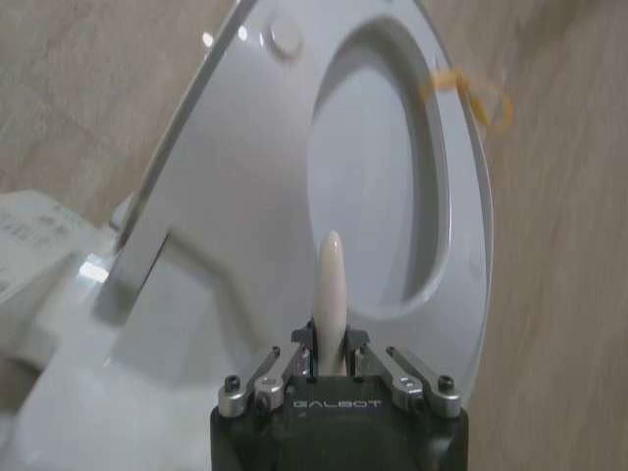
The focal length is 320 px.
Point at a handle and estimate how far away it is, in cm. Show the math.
Position in the image: (332, 285)
Endpoints: (314, 303), (346, 303)
Size in the image = 346 - 314 = 32 px
Real size ≈ 2.0 cm
Depth = focal length × real size / size in the image = 320 × 2.0 / 32 = 20.0 cm
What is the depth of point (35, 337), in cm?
23.0
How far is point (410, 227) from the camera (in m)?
0.427
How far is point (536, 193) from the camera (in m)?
0.766
